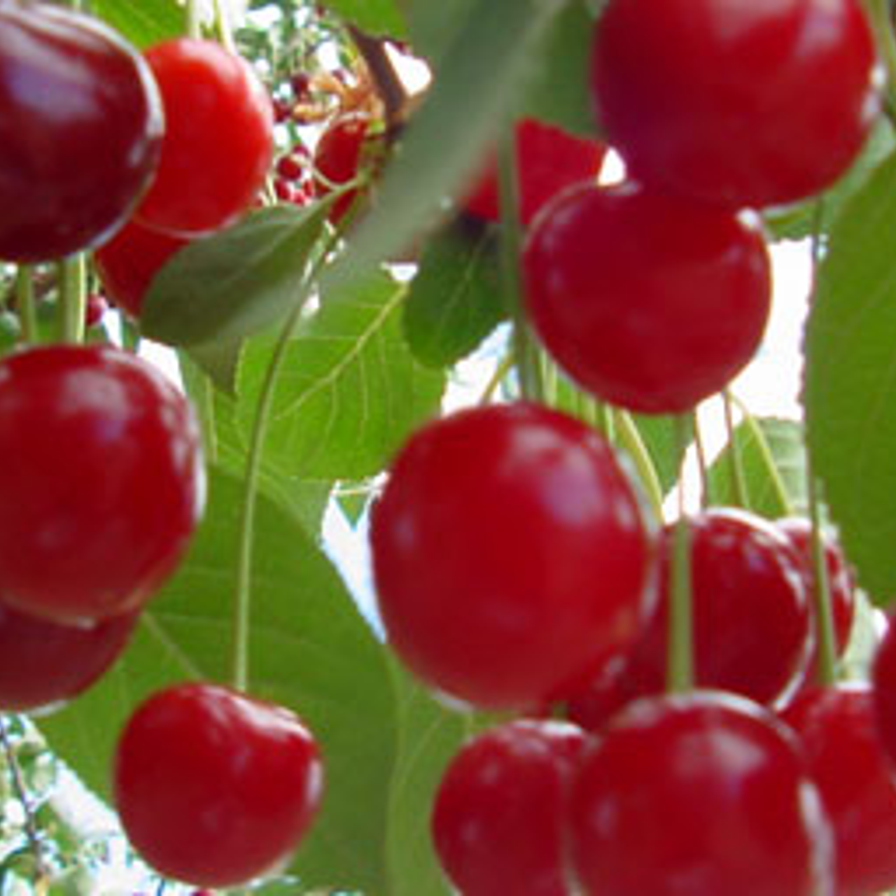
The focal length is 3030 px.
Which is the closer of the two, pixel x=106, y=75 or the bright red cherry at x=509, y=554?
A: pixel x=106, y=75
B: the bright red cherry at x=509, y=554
B
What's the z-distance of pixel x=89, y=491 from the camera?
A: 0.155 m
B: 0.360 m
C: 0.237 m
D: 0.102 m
C
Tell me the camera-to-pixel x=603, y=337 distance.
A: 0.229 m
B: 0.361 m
A
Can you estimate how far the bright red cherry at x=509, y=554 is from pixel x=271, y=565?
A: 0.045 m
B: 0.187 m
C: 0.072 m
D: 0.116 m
D
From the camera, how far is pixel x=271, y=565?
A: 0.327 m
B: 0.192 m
A
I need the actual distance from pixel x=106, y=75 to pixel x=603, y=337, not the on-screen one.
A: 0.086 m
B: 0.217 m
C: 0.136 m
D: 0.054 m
D
